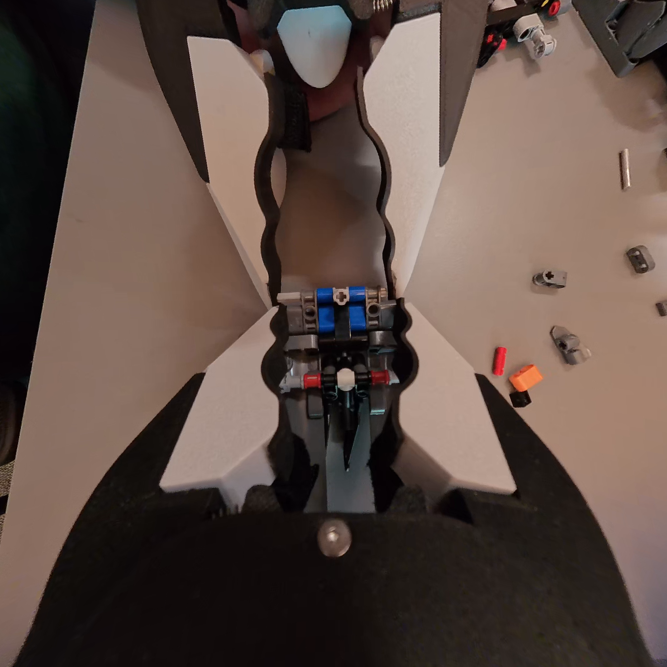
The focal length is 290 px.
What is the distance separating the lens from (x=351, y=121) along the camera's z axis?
0.178 metres

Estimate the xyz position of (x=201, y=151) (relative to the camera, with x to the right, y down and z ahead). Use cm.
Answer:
(-4.9, -6.7, 10.8)

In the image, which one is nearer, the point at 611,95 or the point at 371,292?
the point at 371,292

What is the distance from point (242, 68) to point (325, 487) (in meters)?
0.180

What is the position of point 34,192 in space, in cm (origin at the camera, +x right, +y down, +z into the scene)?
(-18.3, -8.6, 18.1)

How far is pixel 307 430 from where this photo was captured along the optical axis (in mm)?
157

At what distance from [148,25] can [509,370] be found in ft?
0.671

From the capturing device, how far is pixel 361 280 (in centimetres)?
16.7

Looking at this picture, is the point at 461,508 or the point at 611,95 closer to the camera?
the point at 461,508

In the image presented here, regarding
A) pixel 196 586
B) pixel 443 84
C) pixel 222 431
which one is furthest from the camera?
pixel 443 84

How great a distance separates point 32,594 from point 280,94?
0.865ft

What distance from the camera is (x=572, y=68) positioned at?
179 mm

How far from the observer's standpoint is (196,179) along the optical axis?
0.577 ft

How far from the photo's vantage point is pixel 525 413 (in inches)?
6.15

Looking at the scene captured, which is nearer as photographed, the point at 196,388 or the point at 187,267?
the point at 196,388

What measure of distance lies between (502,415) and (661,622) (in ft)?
0.607

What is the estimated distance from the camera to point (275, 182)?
159 mm

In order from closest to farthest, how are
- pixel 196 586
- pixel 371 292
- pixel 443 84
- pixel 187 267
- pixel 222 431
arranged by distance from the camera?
pixel 196 586, pixel 222 431, pixel 443 84, pixel 371 292, pixel 187 267

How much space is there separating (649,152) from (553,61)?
0.081 metres

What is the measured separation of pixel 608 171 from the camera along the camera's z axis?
0.561 ft

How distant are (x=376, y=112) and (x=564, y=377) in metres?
0.162

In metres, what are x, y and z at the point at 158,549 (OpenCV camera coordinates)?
(-0.029, 0.036, 0.048)

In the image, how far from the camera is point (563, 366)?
0.520ft
